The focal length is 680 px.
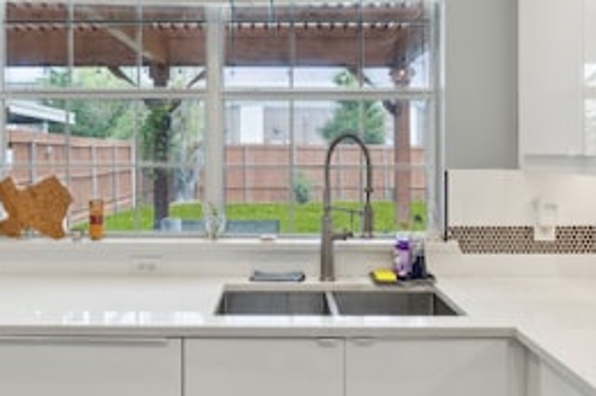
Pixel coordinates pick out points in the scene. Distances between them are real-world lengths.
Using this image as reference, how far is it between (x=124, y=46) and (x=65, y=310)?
117 centimetres

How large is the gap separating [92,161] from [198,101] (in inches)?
19.4

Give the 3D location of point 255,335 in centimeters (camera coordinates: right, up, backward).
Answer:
(-12, -38, -190)

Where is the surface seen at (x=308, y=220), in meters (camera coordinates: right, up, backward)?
(0.04, -0.09, -2.78)

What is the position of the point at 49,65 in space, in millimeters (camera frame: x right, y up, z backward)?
(-1013, 543, -2691)

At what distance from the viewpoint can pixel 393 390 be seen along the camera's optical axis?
1.91m

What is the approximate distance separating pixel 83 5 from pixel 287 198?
3.71 ft

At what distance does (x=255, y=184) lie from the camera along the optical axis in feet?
9.04

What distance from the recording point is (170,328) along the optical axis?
1.88m

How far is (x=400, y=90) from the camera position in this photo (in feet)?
8.92

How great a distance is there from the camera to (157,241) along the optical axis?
2599 millimetres

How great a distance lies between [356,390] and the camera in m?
1.91

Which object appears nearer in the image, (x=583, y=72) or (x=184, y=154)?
(x=583, y=72)

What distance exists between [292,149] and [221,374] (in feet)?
3.66

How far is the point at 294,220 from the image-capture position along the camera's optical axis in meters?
2.78

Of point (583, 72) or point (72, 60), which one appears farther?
point (72, 60)

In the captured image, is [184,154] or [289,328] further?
[184,154]

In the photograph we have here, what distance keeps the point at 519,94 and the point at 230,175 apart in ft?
3.79

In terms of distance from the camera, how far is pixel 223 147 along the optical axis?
274 centimetres

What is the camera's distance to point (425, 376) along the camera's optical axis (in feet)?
6.26

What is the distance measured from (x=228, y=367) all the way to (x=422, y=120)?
4.41 ft
